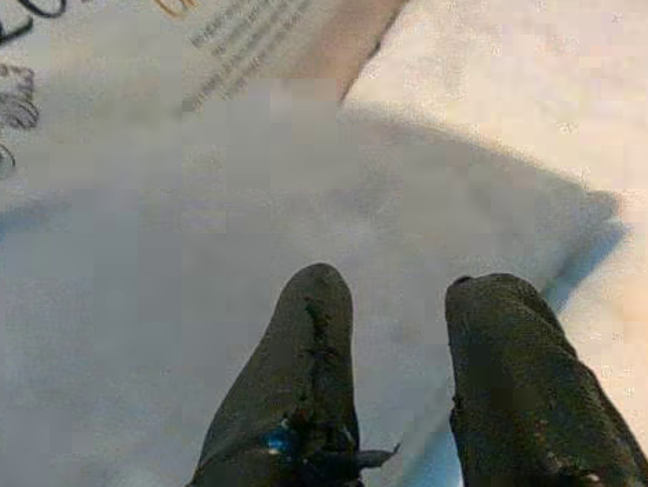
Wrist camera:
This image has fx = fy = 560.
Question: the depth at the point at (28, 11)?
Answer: 49.3 cm.

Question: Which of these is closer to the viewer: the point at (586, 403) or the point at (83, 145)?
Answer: The point at (586, 403).

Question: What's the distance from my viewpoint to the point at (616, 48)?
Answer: 51.5 cm.

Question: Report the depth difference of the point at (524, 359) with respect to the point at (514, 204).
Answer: -25.4 cm.

